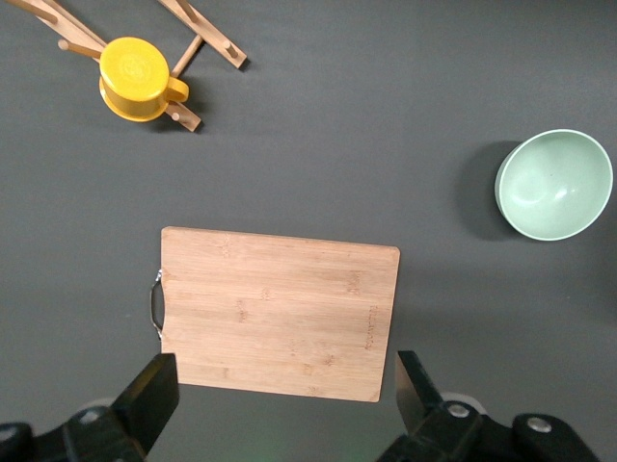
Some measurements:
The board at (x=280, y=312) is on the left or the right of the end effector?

left

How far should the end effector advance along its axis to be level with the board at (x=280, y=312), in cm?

36.4 cm

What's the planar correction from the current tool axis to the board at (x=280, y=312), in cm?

left: 3.5 cm, down: 8.0 cm

